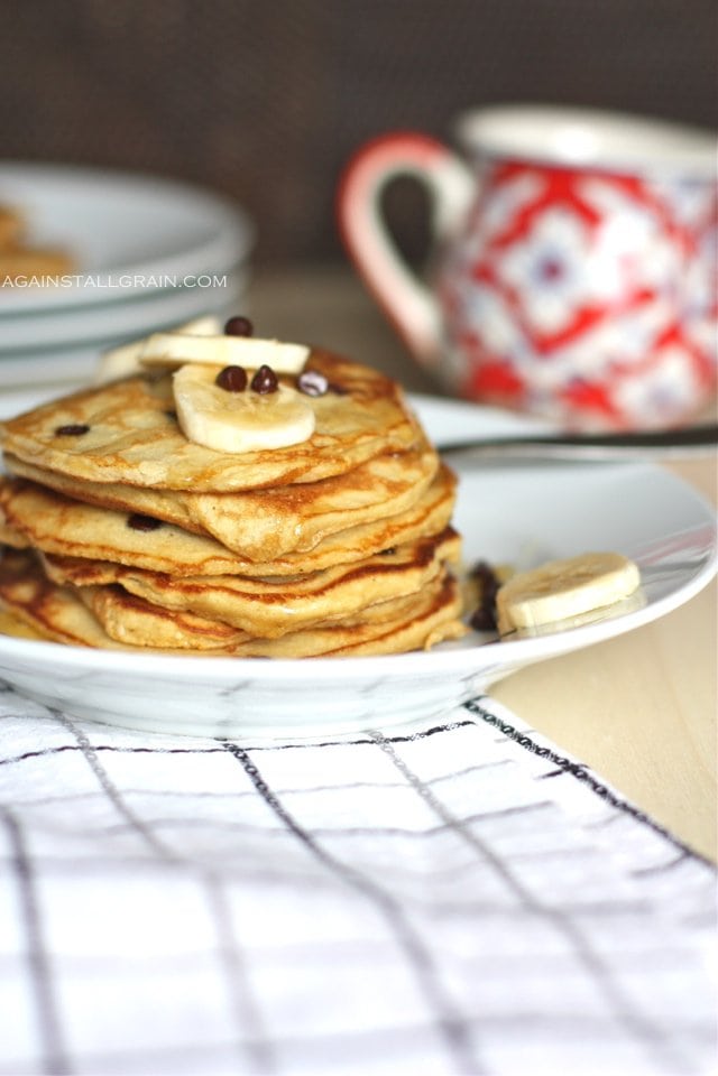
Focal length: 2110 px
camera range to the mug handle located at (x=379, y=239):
634 mm
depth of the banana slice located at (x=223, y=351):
435 mm
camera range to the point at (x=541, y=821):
375 mm
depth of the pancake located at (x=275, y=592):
403 mm
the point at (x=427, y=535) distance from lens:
438 mm
